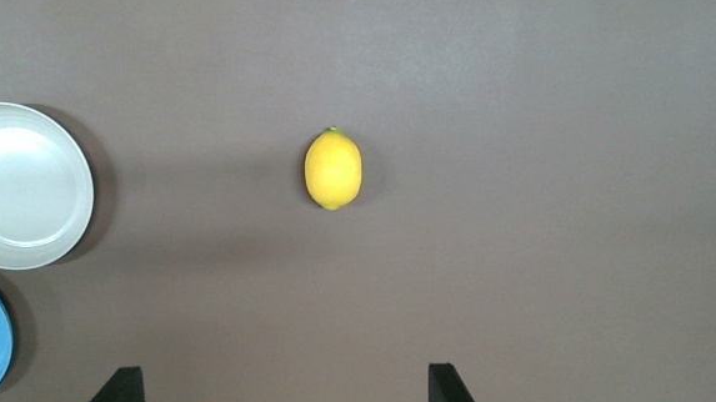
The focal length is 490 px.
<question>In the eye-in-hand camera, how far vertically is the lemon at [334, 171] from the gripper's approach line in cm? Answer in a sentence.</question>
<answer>In the gripper frame, the lemon at [334, 171]'s up/down displacement from the approach line is 4.4cm up.</answer>
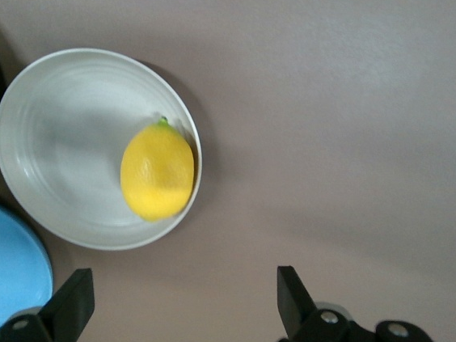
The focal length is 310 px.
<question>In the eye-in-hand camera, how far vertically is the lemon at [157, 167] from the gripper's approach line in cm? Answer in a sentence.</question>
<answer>In the gripper frame, the lemon at [157, 167]'s up/down displacement from the approach line is 4.1cm up.</answer>
